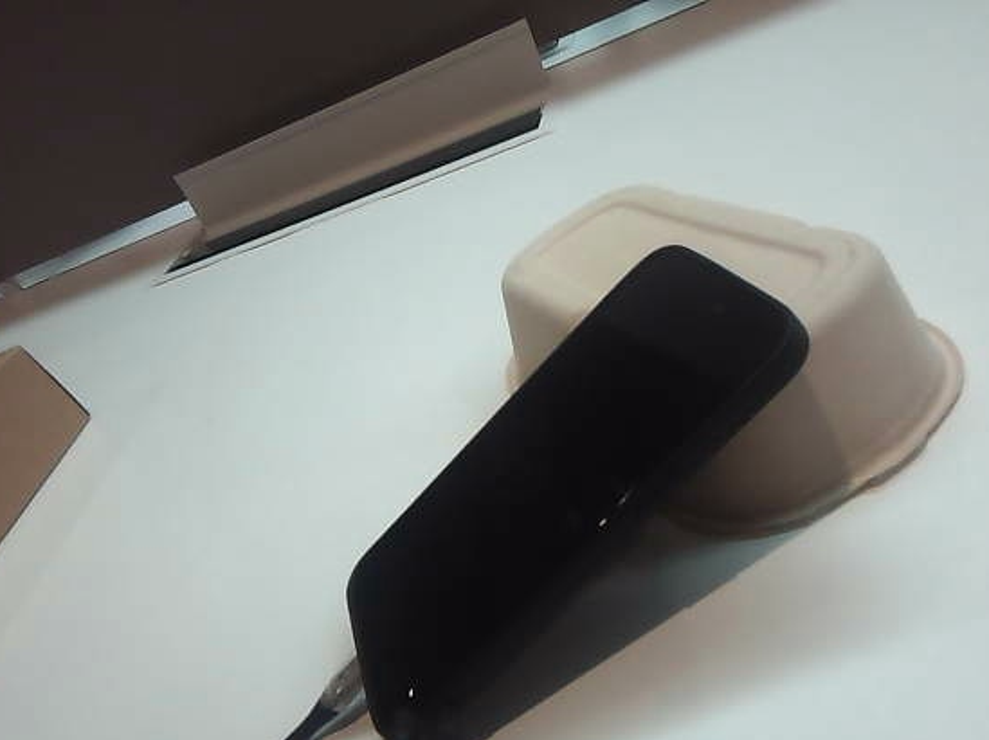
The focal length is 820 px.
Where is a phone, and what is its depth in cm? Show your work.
Position in the image: (685, 350)
Edge pixels: (362, 675), (749, 285)
Size in the image = √((749 − 362)² + (675 − 285)²) = 549 px
Real size ≈ 16.4 cm
Distance = focal length × real size / size in the image = 820 × 16.4 / 549 = 24.5 cm
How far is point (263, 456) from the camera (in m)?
0.427
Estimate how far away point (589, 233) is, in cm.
34.4
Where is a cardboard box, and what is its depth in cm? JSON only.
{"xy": [0, 422], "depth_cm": 50.4}
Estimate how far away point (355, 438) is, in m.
0.400
